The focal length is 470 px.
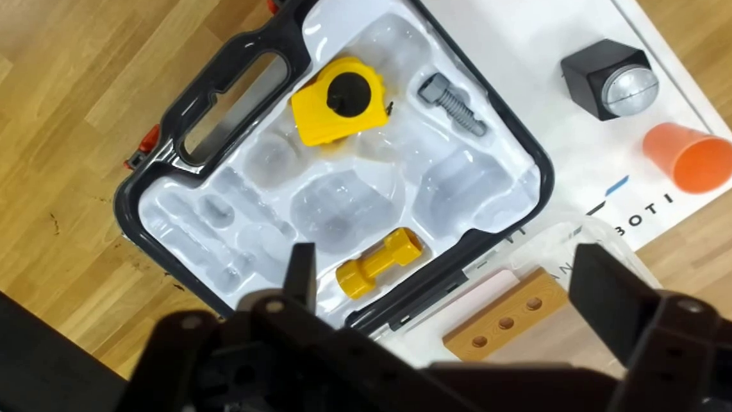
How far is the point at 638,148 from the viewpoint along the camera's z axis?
357mm

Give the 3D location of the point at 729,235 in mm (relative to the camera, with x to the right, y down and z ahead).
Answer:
(390, 32, 511)

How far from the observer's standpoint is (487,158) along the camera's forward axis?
13.78 inches

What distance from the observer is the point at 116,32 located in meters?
0.45

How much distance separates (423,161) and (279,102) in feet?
0.37

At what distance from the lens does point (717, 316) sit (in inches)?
4.48

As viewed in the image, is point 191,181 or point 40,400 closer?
point 191,181

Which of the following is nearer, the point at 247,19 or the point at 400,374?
the point at 400,374

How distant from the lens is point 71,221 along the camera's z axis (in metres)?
0.54

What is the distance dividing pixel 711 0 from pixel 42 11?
2.023ft

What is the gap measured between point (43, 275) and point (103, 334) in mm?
103

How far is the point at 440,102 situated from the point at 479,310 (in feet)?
0.66

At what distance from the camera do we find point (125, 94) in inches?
18.66

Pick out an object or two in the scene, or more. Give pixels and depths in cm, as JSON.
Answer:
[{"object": "yellow plastic dumbbell-shaped peg", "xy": [378, 263], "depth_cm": 35.2}]

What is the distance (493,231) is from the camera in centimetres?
34.3

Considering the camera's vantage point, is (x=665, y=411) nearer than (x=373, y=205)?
Yes

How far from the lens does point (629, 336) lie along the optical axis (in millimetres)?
130

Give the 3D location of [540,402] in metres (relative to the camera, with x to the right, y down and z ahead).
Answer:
(0.032, 0.036, 0.087)
